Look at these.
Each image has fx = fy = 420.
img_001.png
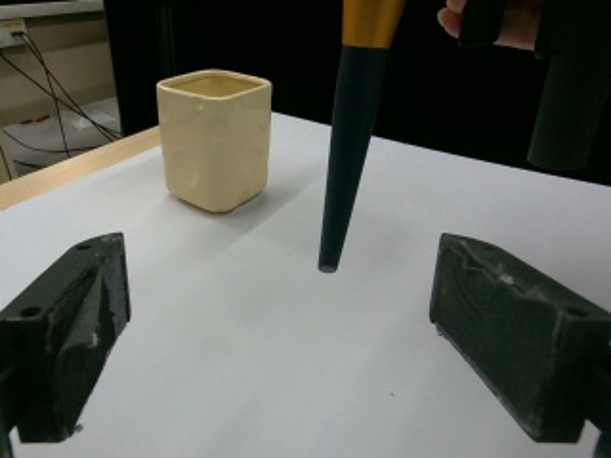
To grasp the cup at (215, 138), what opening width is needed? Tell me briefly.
Width-wise, the cup at (215, 138) comes in at 9.7 cm.

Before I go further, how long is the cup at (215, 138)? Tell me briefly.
From one end to the other, the cup at (215, 138) is roughly 13.8 cm.

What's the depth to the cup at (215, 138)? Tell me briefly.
The cup at (215, 138) sits 34.4 cm from the camera.

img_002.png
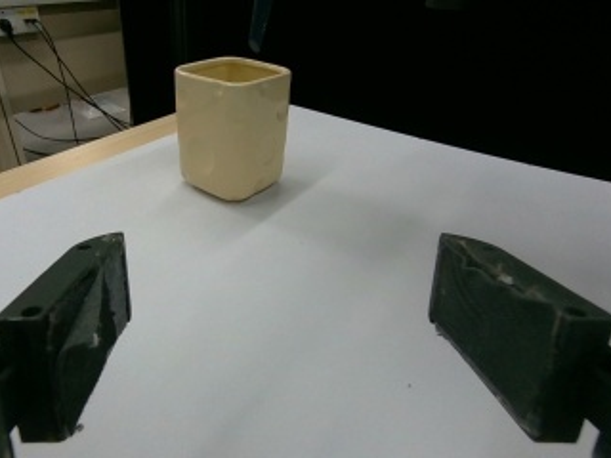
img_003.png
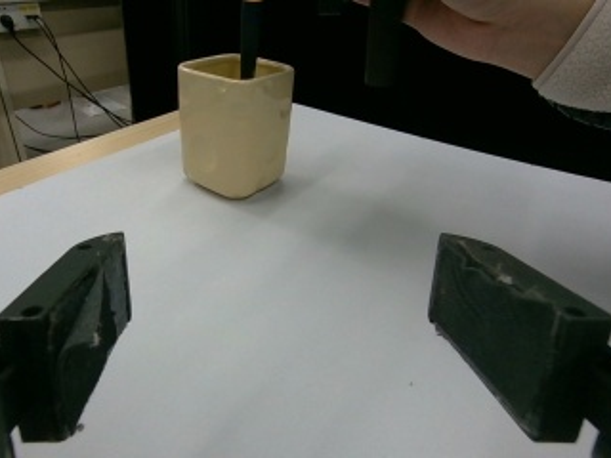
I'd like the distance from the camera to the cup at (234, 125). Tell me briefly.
In camera coordinates, the cup at (234, 125) has a depth of 34.2 cm.

